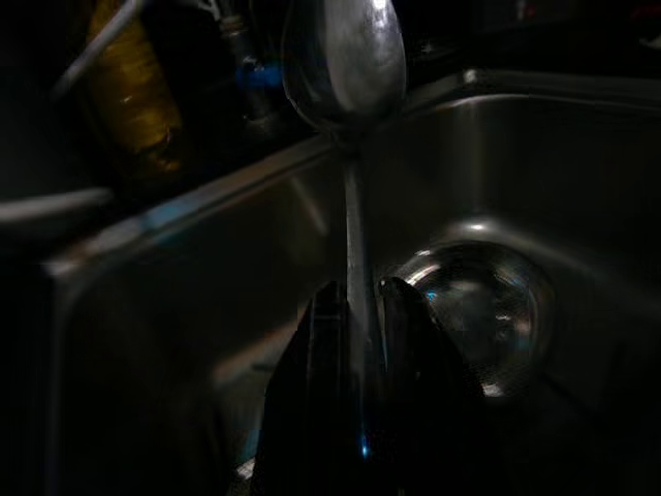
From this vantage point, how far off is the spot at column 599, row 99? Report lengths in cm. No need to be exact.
The image puts the spot at column 599, row 99 at a depth of 40 cm.
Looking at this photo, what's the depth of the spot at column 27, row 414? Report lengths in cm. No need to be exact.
From the viewpoint of this photo, the spot at column 27, row 414 is 23 cm away.
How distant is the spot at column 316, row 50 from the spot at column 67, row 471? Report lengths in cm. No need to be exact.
Measured in 3D, the distance from the spot at column 67, row 471 to the spot at column 316, row 50 is 24 cm.
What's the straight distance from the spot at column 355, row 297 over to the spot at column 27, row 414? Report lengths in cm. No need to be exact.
Measured in 3D, the distance from the spot at column 355, row 297 to the spot at column 27, row 414 is 23 cm.
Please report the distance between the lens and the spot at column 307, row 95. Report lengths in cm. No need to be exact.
Along the camera's viewing axis, the spot at column 307, row 95 is 14 cm out.
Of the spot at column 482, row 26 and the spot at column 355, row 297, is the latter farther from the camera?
No
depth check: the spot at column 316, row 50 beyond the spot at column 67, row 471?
No
